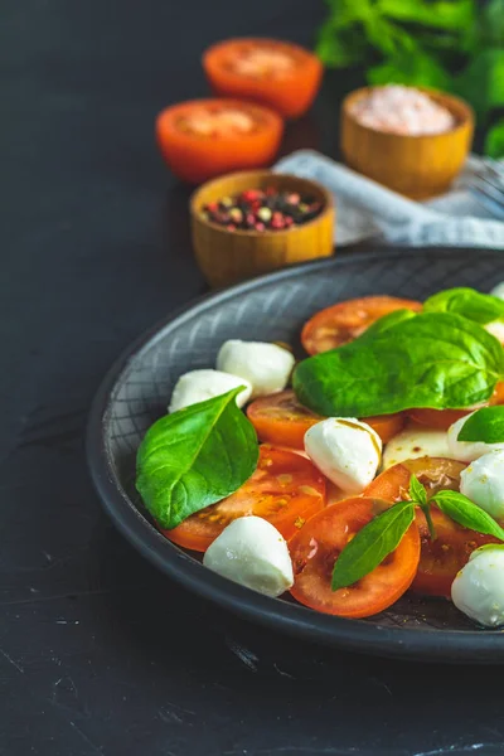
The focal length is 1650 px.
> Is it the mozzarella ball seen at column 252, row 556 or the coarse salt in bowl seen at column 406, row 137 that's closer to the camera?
the mozzarella ball
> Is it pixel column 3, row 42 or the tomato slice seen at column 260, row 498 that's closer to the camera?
the tomato slice seen at column 260, row 498
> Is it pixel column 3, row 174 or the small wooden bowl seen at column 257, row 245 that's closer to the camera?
the small wooden bowl seen at column 257, row 245
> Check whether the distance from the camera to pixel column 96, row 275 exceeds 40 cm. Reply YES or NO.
YES
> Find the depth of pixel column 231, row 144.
around 86.7 cm
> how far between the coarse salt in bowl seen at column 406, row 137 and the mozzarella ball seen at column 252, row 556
around 36.2 cm
